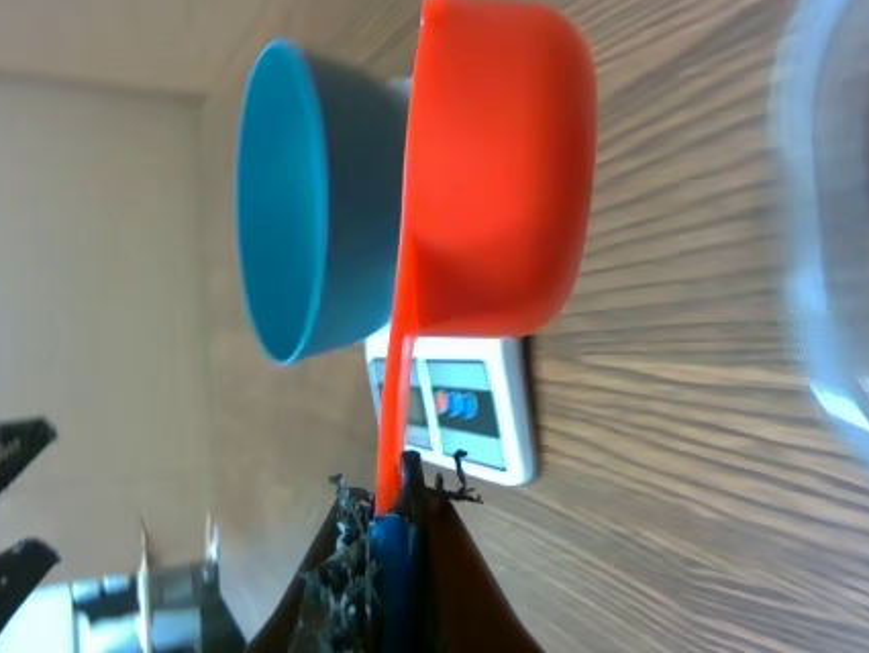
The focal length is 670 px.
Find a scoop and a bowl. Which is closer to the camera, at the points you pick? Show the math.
Scoop: pixel (502, 162), depth ≈ 9.9 cm
Bowl: pixel (284, 205), depth ≈ 42.5 cm
Compare the depths: 9.9 < 42.5
Closer to the camera: scoop
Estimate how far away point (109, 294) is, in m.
1.024
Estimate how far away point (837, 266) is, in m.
0.126
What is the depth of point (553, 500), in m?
0.312
